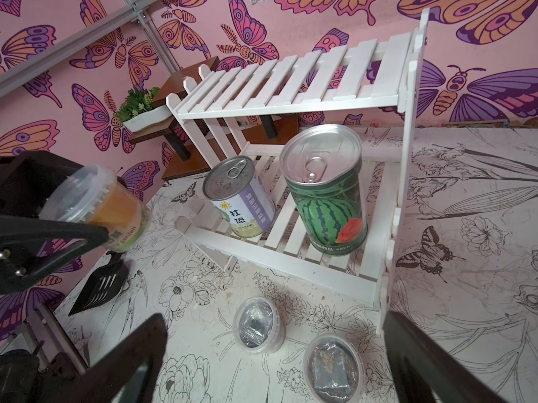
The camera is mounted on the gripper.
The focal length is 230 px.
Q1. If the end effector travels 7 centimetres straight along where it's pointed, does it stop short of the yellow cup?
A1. yes

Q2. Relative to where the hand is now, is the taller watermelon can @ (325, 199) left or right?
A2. right

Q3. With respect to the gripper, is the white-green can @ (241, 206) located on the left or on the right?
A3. left

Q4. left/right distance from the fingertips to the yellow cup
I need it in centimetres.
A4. 15.0 centimetres left

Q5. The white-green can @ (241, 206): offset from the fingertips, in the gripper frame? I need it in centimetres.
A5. 4.5 centimetres left / 4.7 centimetres down / 18.5 centimetres forward

